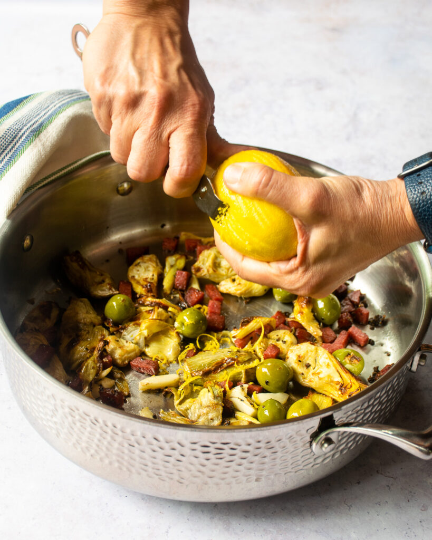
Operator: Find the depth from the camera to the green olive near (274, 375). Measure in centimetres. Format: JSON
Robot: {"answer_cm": 60.1}
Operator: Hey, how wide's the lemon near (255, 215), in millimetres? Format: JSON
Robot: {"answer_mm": 63}
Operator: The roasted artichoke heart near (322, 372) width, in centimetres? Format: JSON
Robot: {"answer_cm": 2.7}
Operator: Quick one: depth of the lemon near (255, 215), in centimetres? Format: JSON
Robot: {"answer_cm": 54.2}
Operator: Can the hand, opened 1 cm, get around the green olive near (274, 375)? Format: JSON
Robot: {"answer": false}
